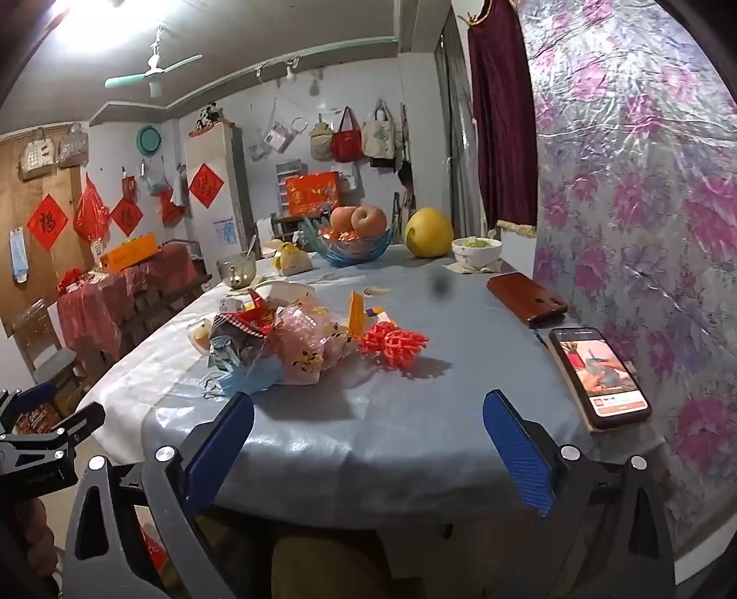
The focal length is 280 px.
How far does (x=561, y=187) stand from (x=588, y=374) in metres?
0.527

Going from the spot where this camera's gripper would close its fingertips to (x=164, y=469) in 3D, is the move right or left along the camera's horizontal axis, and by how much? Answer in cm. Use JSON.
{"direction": "left", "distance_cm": 5.9}

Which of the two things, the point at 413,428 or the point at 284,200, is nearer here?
the point at 413,428

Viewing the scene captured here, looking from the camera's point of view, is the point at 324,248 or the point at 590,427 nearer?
the point at 590,427

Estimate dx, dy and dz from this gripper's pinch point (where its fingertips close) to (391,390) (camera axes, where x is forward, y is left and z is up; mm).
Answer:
(149, -20, -41)

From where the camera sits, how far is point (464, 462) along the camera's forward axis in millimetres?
194

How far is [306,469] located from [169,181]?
337.0 cm

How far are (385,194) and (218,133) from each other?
1.707m

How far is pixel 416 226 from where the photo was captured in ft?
2.236

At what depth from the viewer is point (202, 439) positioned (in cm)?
7.3

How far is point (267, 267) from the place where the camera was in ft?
2.579

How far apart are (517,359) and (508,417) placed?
239 millimetres

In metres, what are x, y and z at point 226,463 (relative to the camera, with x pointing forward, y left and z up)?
(0.081, 0.051, -0.053)

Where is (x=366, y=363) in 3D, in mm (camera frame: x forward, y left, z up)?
(324, 5, -57)

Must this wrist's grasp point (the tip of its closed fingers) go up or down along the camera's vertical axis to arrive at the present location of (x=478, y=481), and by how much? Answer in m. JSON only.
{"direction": "down", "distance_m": 0.095}

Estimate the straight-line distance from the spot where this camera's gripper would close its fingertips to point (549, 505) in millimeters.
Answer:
92

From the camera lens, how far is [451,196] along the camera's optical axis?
7.499 feet

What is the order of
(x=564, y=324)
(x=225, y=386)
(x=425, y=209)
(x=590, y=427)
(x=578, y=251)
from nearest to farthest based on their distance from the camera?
(x=590, y=427) < (x=225, y=386) < (x=564, y=324) < (x=578, y=251) < (x=425, y=209)

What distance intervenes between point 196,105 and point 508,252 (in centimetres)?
316.1

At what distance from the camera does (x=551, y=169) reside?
1.760ft

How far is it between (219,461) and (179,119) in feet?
11.769

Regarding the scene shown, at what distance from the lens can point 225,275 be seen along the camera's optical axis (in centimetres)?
63.1

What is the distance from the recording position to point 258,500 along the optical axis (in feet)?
0.698

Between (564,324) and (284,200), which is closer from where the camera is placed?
(564,324)

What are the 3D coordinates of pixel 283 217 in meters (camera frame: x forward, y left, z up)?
(2.188, 0.724, 0.802)

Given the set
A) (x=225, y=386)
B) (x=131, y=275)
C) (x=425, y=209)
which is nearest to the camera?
(x=225, y=386)

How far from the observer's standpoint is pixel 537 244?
0.682 m
